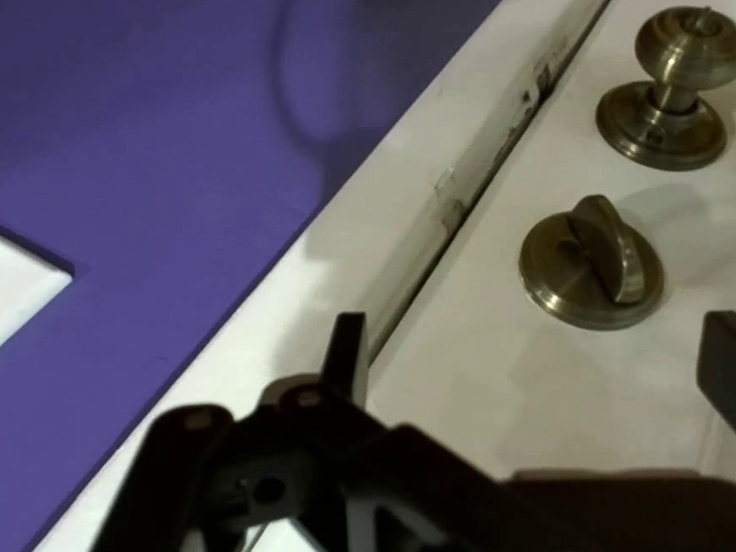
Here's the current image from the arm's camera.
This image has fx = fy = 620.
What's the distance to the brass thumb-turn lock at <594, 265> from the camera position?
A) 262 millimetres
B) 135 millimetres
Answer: A
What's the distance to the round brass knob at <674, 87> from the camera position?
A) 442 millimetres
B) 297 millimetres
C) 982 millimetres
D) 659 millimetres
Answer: B
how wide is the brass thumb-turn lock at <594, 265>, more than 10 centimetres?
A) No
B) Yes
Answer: A
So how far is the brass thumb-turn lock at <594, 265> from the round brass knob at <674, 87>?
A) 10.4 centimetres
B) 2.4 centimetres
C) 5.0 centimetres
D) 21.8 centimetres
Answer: A
